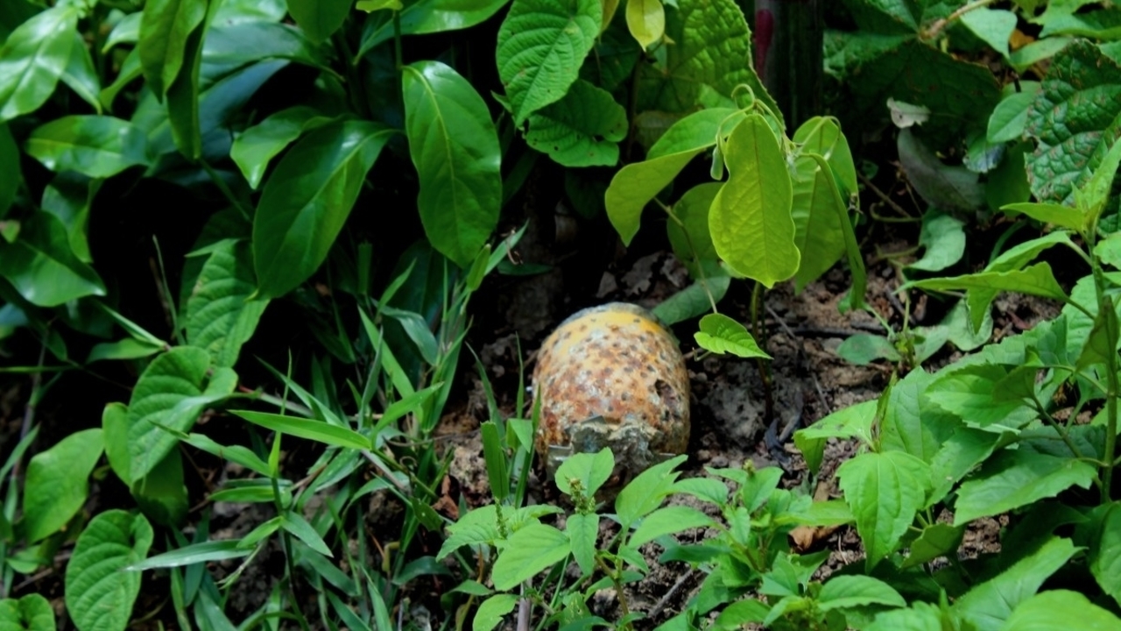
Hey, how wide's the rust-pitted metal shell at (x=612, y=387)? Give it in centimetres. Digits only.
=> 9.0
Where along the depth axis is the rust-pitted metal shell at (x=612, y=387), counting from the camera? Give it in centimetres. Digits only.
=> 85.2
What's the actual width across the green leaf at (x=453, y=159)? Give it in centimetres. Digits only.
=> 4.9
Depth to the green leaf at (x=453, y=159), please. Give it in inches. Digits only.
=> 36.3
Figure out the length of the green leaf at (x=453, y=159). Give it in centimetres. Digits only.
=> 11.8
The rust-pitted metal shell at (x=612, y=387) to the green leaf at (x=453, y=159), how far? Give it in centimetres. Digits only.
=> 17.2
